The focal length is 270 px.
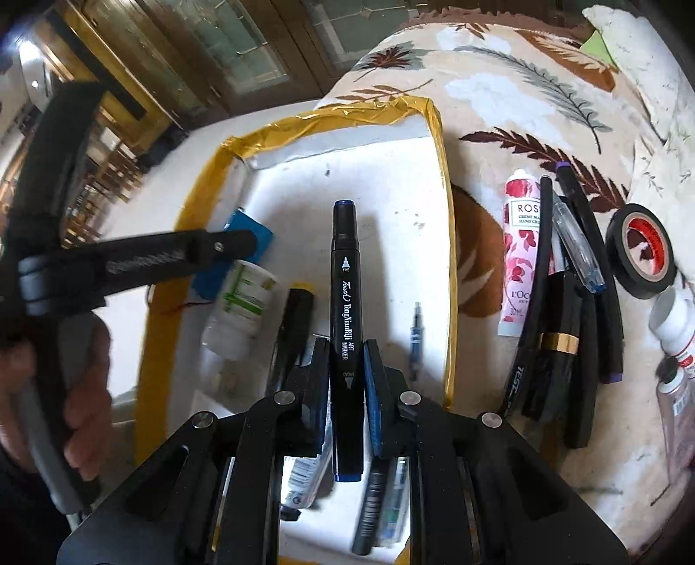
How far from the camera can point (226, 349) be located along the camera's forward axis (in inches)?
5.51

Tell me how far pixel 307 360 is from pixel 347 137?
164mm

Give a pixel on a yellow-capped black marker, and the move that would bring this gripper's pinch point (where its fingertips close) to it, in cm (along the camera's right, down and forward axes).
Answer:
(296, 322), offset (-2.8, -1.5, 1.7)

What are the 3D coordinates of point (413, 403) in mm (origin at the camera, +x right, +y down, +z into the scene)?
(21, 36, 74)

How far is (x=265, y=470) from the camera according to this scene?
0.159 feet

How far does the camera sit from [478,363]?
0.391 feet

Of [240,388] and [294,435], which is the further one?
[240,388]

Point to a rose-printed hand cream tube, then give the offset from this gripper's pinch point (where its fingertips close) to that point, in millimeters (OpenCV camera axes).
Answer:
[521,244], offset (94, -58, -8)

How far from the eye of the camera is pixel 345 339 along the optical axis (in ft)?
0.374

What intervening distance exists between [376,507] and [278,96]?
5.510 feet

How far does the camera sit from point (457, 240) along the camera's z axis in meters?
0.145

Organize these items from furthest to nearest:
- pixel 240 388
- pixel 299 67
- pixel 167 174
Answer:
pixel 167 174, pixel 299 67, pixel 240 388

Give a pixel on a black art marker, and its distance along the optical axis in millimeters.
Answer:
[346,304], 121 millimeters

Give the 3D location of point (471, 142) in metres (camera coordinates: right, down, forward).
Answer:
(0.095, -0.106, 0.165)

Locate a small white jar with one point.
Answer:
[676, 326]

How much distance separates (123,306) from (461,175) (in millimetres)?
1796

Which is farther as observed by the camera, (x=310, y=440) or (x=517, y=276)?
(x=517, y=276)

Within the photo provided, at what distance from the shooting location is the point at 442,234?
0.145 m

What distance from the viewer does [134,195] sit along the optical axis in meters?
1.838

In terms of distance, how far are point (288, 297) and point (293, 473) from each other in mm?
97

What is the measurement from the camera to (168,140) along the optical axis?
1.776 meters
